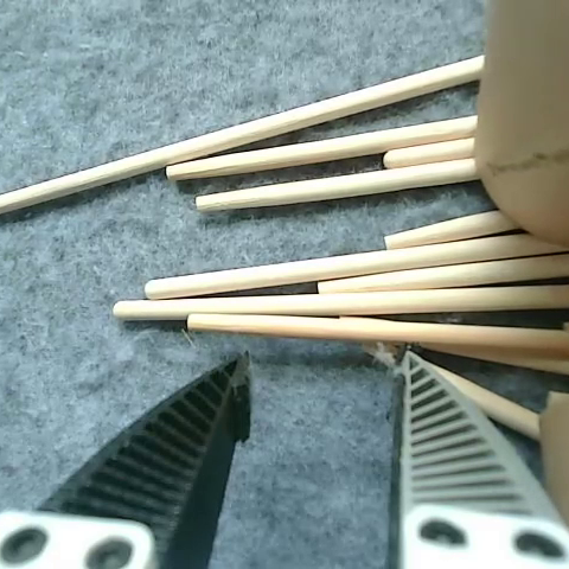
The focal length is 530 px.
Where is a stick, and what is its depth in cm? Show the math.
Location: (507, 245)
Endpoints: (145, 290), (542, 242)
Apparent span = √((542 - 145)² + (290 - 242)²) = 400 px
Actual span ≈ 10.3 cm
Distance from the camera = focal length · actual span / apparent span = 530 · 10.3 / 400 = 13.6 cm
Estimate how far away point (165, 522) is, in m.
0.079
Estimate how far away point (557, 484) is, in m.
0.091
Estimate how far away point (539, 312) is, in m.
0.130
